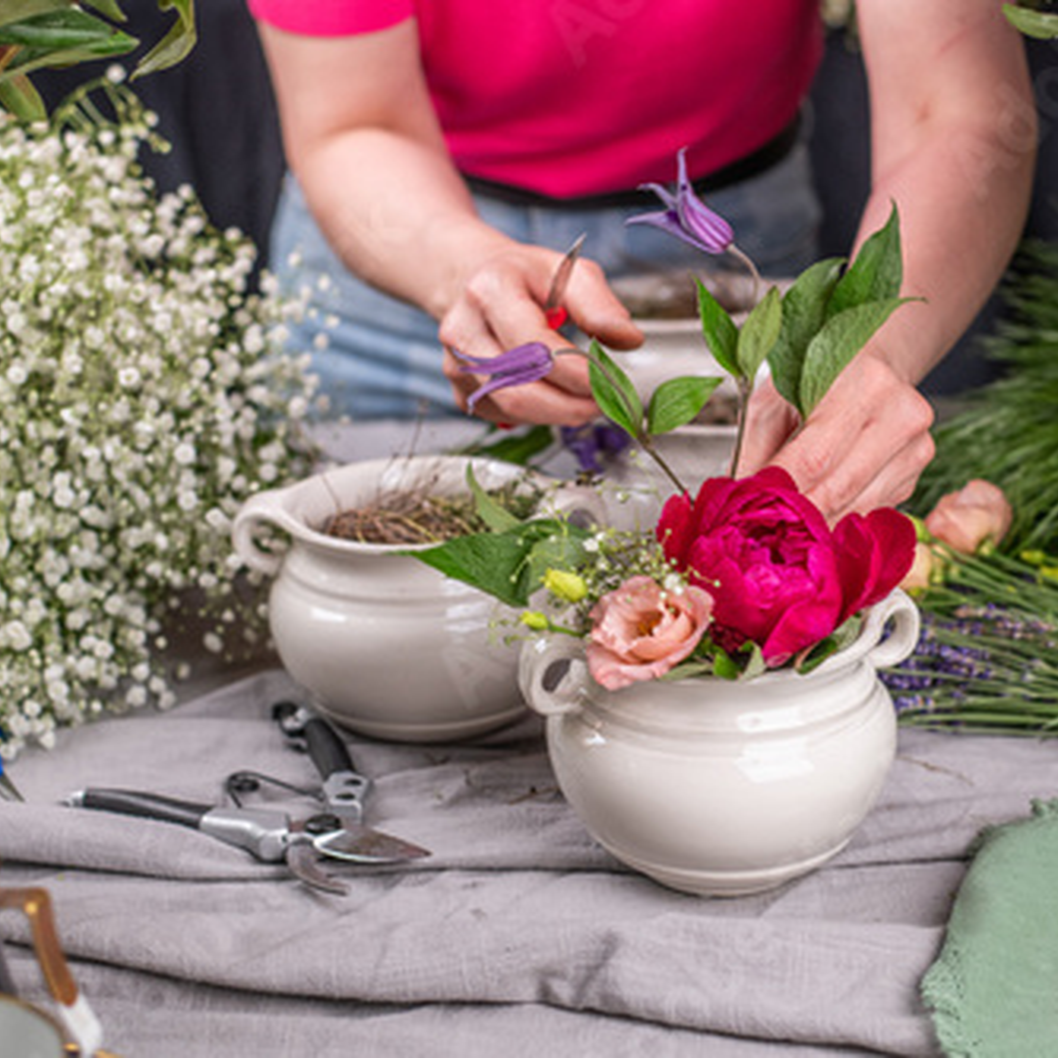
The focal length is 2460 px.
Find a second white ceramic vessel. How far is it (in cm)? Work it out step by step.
Location: (723, 758)
Opposite edges: (559, 774), (894, 742)
Size in the image = √((894 − 559)² + (774 − 742)²) = 337 px
Actual size ≈ 16.1 cm
Distance = focal length × actual size / size in the image = 2460 × 16.1 / 337 = 117.5 cm
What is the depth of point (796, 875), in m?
1.228
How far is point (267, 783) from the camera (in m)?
1.359
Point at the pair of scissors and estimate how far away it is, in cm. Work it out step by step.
Location: (280, 818)
Opposite edges: (74, 793), (429, 853)
Size in the image = √((429 − 74)² + (853 − 793)²) = 360 px
Actual size ≈ 18.4 cm
Distance = focal length × actual size / size in the image = 2460 × 18.4 / 360 = 125.7 cm
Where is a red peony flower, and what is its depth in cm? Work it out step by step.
Location: (780, 562)
Opposite edges: (660, 540), (901, 578)
Size in the image = √((901 − 660)² + (578 − 540)²) = 244 px
Actual size ≈ 11.3 cm
Distance = focal length × actual size / size in the image = 2460 × 11.3 / 244 = 113.9 cm
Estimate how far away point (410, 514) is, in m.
1.402
